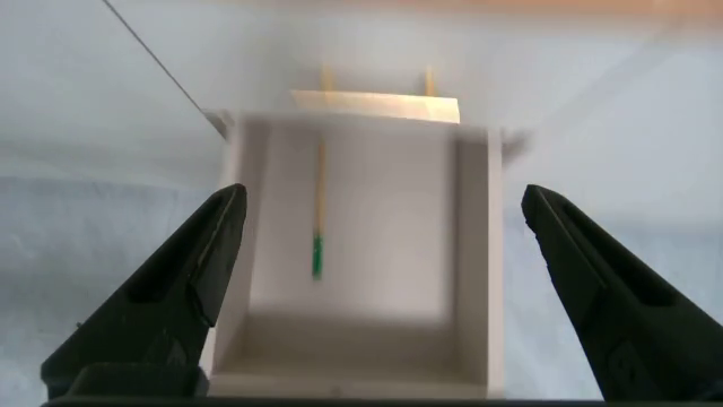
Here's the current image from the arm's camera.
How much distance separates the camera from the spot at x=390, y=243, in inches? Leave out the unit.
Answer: 24
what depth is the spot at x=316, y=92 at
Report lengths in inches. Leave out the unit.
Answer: 15
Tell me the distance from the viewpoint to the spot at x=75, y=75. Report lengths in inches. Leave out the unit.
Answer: 14
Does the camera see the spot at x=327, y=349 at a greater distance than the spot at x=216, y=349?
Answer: yes
